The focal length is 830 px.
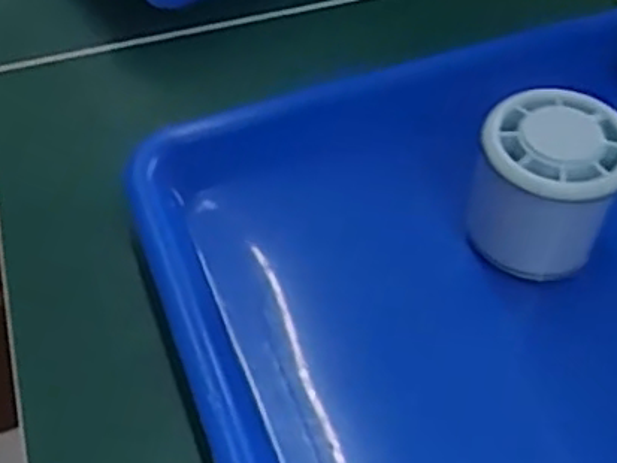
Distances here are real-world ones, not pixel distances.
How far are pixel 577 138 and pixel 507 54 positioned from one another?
0.104 meters

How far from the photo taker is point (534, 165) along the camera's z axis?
309 millimetres

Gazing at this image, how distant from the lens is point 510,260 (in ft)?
1.108

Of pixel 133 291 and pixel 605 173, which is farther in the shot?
pixel 133 291

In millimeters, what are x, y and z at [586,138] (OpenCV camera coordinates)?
(106, -36, 317)

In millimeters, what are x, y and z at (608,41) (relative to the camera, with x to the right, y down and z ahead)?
(149, -95, 413)

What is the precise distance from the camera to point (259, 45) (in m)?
0.469

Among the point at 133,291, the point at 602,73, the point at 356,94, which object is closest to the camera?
the point at 133,291

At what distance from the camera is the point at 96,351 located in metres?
0.329

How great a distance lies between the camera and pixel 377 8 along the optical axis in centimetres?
48.6

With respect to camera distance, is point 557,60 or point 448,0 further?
point 448,0

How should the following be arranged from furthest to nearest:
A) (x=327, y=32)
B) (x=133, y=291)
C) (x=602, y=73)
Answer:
(x=327, y=32), (x=602, y=73), (x=133, y=291)

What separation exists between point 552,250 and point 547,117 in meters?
0.052

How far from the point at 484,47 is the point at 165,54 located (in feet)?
0.562

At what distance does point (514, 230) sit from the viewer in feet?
1.063

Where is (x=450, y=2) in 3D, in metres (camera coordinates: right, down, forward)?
(0.085, -0.138, 0.500)

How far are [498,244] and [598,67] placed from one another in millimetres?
138

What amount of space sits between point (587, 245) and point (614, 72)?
13.5cm

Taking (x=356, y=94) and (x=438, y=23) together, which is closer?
(x=356, y=94)

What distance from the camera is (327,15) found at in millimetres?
479

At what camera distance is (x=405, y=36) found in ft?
1.628

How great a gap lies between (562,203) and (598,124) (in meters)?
0.038

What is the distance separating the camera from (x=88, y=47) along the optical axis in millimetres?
445
